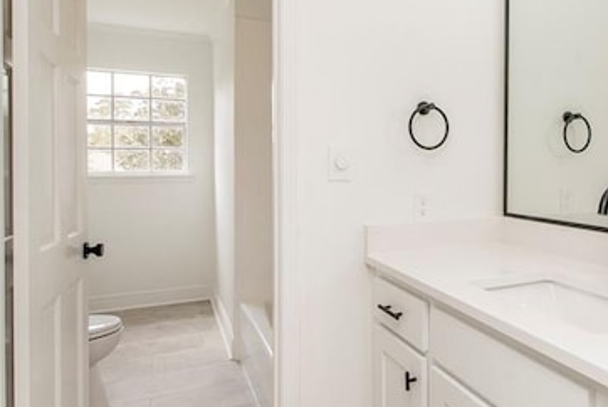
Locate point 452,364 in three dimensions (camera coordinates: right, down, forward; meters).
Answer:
(0.39, 0.41, 1.18)

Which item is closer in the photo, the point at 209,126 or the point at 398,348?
the point at 398,348

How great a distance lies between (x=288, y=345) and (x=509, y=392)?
83 centimetres

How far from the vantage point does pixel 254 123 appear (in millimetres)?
3295

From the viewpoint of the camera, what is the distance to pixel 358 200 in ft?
5.41

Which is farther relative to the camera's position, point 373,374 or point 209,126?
point 209,126

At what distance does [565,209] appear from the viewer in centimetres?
157

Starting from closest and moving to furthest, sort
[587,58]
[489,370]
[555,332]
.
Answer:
1. [555,332]
2. [489,370]
3. [587,58]

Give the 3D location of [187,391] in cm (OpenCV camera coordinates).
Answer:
(-61, 102, 283)

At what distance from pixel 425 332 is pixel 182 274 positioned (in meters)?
3.52

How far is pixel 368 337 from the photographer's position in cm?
171

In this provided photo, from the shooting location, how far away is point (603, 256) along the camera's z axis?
4.46 ft

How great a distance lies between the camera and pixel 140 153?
14.5 feet

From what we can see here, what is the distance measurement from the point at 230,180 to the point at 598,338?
2.77 m

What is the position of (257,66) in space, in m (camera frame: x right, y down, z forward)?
(-0.31, -0.98, 3.22)

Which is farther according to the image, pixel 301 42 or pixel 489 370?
pixel 301 42

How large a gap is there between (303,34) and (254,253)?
7.06 ft

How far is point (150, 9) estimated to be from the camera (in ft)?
12.1

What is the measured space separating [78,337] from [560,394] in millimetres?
1800

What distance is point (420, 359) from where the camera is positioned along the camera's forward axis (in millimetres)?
1337

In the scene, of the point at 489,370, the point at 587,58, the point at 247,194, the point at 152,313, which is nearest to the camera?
the point at 489,370

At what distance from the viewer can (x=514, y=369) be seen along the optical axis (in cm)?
95

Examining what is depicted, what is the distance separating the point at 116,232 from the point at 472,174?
11.3 ft
